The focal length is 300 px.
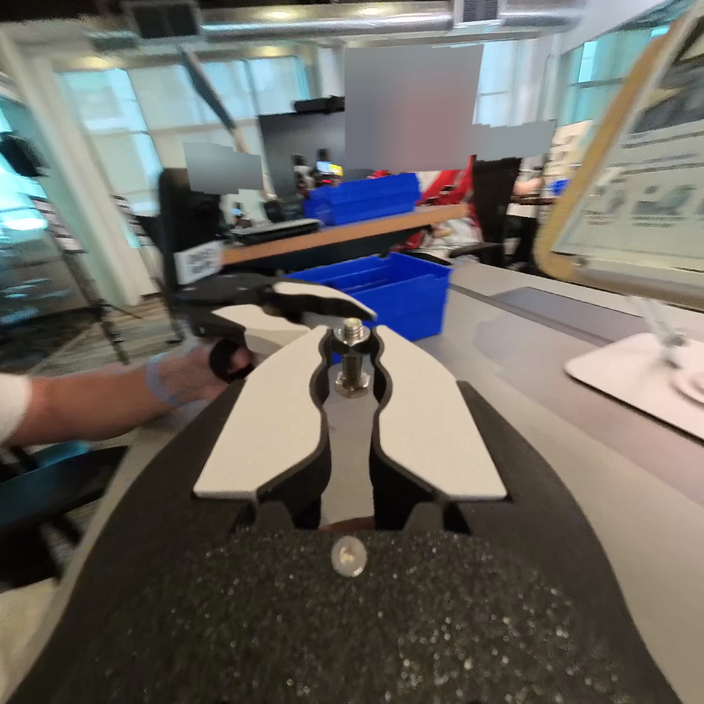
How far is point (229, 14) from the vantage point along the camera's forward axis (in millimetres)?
3144

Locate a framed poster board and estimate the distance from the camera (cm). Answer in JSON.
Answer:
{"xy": [628, 171], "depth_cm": 26.1}

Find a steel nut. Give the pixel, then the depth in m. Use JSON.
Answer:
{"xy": [349, 340], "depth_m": 0.124}

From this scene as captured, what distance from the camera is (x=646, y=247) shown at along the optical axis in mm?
239

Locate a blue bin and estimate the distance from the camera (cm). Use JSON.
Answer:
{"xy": [381, 289], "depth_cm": 39.6}

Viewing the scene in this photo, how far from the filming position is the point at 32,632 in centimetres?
26.8

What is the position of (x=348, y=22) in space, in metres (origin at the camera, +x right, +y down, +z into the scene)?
(-0.045, -3.879, 3.477)

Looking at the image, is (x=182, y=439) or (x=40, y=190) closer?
(x=182, y=439)

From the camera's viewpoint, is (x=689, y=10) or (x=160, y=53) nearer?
(x=689, y=10)

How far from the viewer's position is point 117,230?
12.839 feet

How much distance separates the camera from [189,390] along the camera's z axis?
30.2 centimetres

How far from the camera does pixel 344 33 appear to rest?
11.744 feet

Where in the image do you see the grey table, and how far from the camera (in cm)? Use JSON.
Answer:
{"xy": [495, 362], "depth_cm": 38.1}

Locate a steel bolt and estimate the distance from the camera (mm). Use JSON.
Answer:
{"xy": [352, 367], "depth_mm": 133}

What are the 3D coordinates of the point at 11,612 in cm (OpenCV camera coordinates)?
(-32.2, 24.7, 28.0)

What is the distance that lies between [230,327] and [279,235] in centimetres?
58.8

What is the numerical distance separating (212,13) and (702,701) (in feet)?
16.499

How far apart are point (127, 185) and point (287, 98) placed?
96.69 inches

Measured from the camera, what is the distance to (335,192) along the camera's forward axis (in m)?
0.797

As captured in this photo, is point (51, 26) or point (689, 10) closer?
point (689, 10)

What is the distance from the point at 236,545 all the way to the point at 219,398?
0.047 m

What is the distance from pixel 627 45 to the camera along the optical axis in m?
4.368
